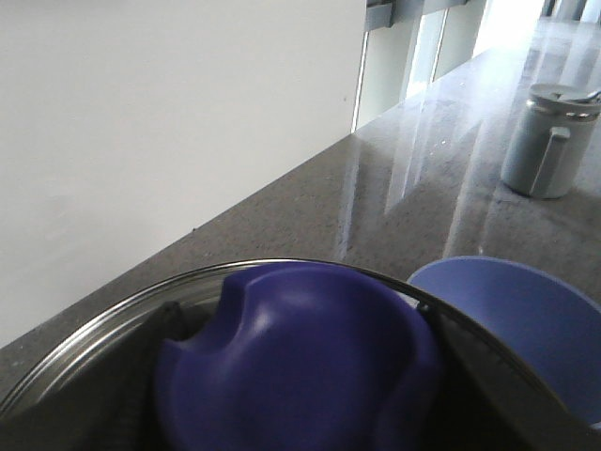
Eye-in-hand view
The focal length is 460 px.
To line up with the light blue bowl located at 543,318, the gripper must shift right.
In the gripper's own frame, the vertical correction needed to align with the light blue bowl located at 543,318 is 5.4 in down.
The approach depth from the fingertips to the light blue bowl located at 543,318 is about 8.2 in.
